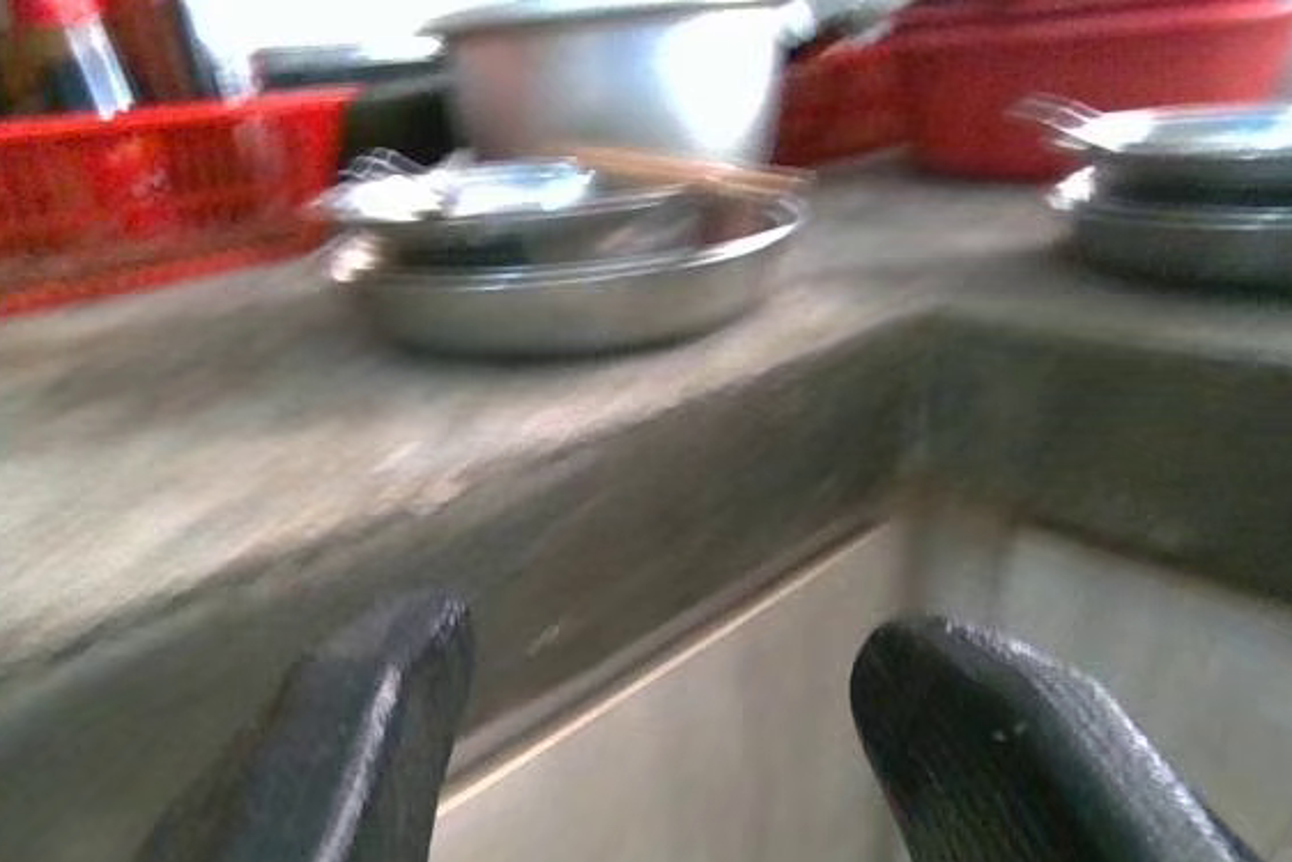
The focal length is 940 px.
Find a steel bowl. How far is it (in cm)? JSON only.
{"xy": [637, 74], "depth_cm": 50.7}
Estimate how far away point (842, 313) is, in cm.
35.9
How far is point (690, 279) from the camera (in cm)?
31.6
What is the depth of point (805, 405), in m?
0.331
